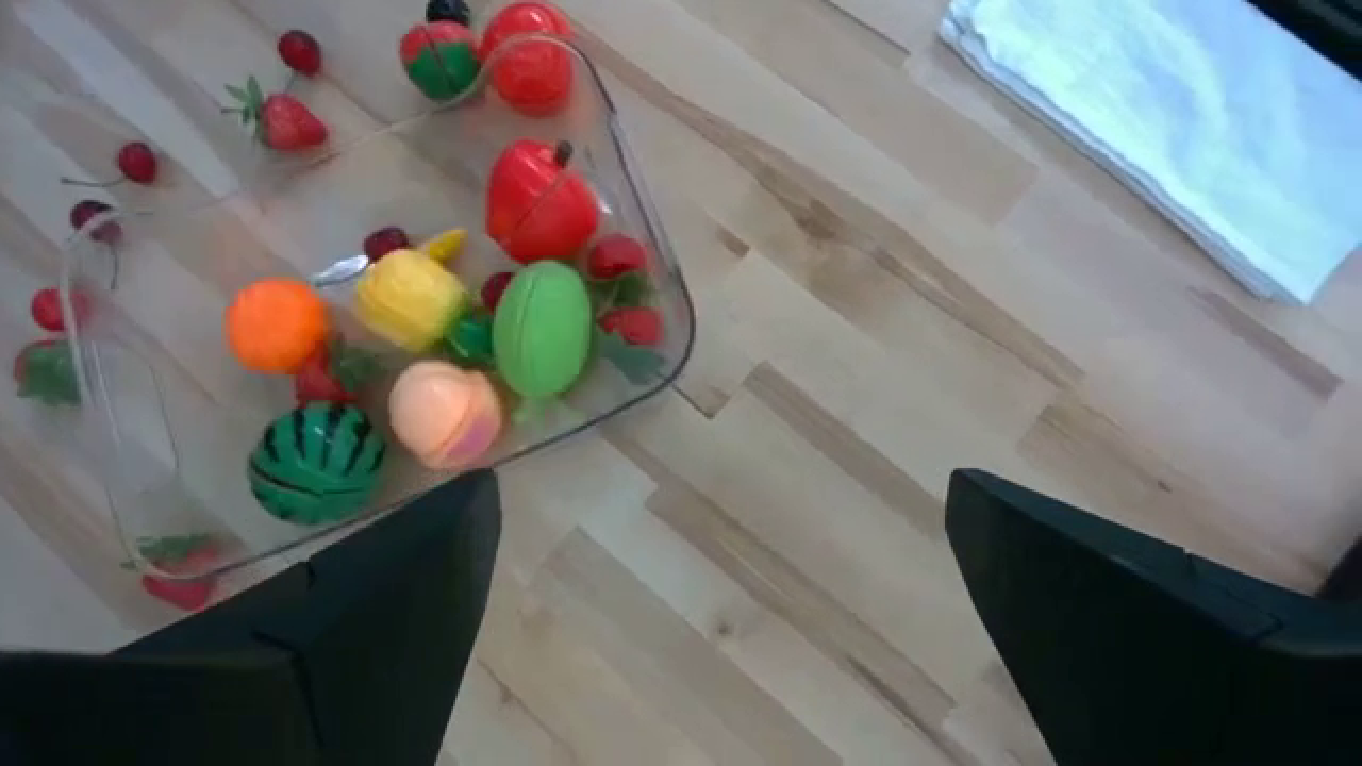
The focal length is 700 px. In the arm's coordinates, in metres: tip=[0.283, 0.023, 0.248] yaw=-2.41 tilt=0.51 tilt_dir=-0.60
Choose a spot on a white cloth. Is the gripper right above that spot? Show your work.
White cloth: at (1188, 94)
Going straight down, the gripper lands at: (764, 484)
Error right in the picture ~ 0.226 m
Error up in the picture ~ 0.204 m
Picture right, in the arm's axes = (cos(yaw), sin(yaw)) = (cos(-2.41), sin(-2.41)) = (-0.744, -0.668)
Picture up, in the arm's axes = (-sin(yaw), cos(yaw)) = (0.668, -0.744)
Move = error right * picture right + error up * picture up = 0.226 * (-0.744, -0.668) + 0.204 * (0.668, -0.744) = (-0.032, -0.303) m
Target = tip + move = (0.283, 0.023) + (-0.032, -0.303) = (0.251, -0.280) m
Length of the move = sqrt((-0.032)**2 + (-0.303)**2) = 0.305 m
Lined up (within 0.02 m)? 0.305 >= 0.02, so no
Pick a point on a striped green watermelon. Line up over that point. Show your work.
Striped green watermelon: at (320, 454)
Going straight down, the gripper lands at: (764, 484)
Error right in the picture ~ -0.208 m
Error up in the picture ~ 0.014 m
Picture right, in the arm's axes = (cos(yaw), sin(yaw)) = (cos(-2.41), sin(-2.41)) = (-0.744, -0.668)
Picture up, in the arm's axes = (-sin(yaw), cos(yaw)) = (0.668, -0.744)
Move = error right * picture right + error up * picture up = -0.208 * (-0.744, -0.668) + 0.014 * (0.668, -0.744) = (0.164, 0.129) m
Target = tip + move = (0.283, 0.023) + (0.164, 0.129) = (0.447, 0.152) m
Length of the move = sqrt(0.164**2 + 0.129**2) = 0.209 m
Already lined up (within 0.02 m)? 0.209 >= 0.02, so no
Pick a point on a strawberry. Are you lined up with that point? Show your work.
Strawberry: at (290, 130)
Going straight down, the gripper lands at: (764, 484)
Error right in the picture ~ -0.265 m
Error up in the picture ~ 0.199 m
Picture right, in the arm's axes = (cos(yaw), sin(yaw)) = (cos(-2.41), sin(-2.41)) = (-0.744, -0.668)
Picture up, in the arm's axes = (-sin(yaw), cos(yaw)) = (0.668, -0.744)
Move = error right * picture right + error up * picture up = -0.265 * (-0.744, -0.668) + 0.199 * (0.668, -0.744) = (0.330, 0.029) m
Target = tip + move = (0.283, 0.023) + (0.330, 0.029) = (0.613, 0.052) m
Length of the move = sqrt(0.330**2 + 0.029**2) = 0.331 m
Lined up (within 0.02 m)? 0.331 >= 0.02, so no
